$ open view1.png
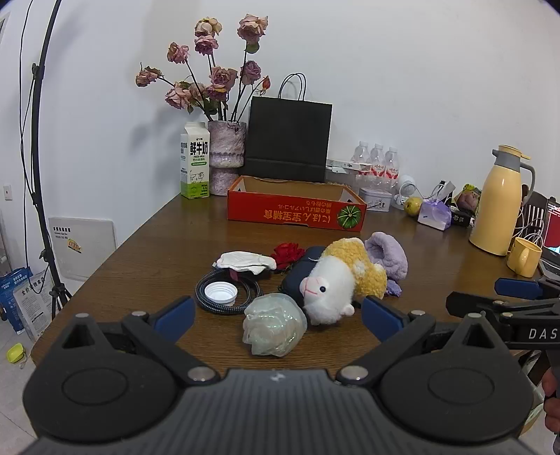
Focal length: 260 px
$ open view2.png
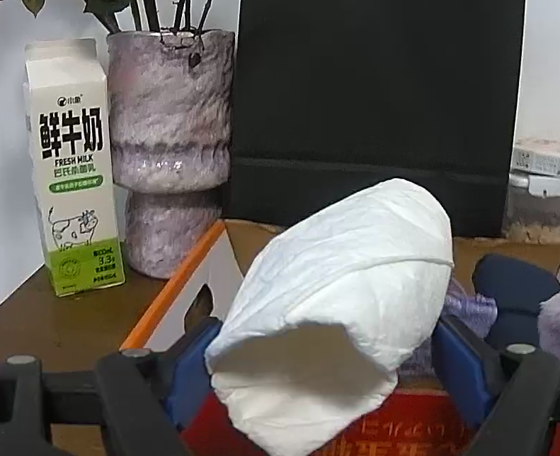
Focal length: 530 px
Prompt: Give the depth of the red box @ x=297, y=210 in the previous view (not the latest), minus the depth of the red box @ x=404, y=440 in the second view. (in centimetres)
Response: 33.4

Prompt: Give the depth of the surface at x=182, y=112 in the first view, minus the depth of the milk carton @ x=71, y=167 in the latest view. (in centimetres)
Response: 37.1

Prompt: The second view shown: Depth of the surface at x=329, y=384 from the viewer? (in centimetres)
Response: 13.1

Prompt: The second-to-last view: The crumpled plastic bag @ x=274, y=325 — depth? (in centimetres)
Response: 22.0

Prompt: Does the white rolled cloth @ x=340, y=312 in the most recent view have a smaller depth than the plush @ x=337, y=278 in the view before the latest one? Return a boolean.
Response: true

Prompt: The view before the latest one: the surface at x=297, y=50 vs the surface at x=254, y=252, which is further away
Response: surface at x=297, y=50

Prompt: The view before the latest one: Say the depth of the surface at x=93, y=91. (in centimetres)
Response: 73.9

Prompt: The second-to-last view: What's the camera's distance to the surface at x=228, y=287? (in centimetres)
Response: 32.5

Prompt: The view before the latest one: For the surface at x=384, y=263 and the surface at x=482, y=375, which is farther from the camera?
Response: surface at x=384, y=263

